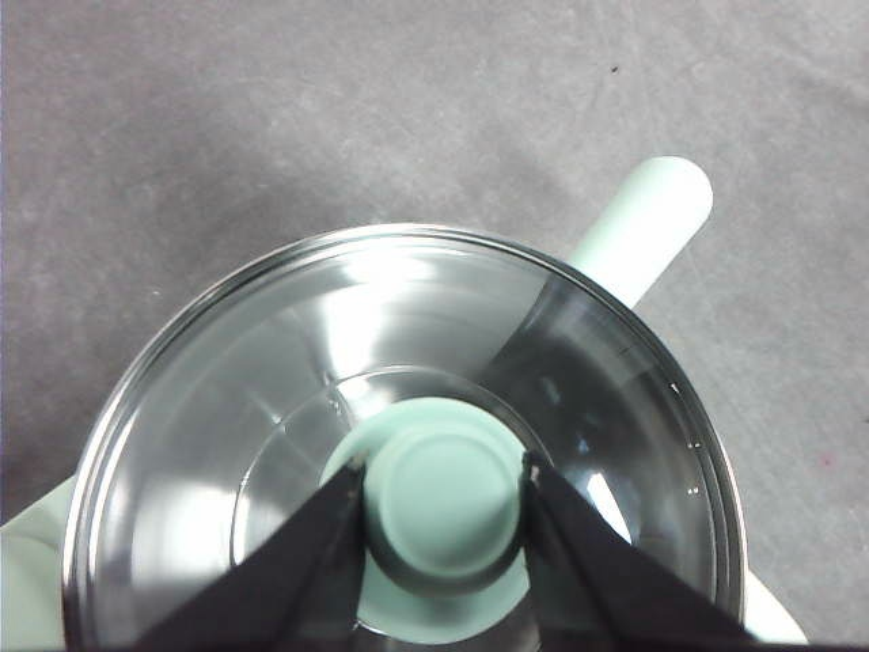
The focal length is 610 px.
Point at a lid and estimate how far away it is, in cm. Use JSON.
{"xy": [306, 353], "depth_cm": 17.2}
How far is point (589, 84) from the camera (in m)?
0.384
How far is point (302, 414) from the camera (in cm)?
17.6
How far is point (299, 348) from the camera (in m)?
0.170
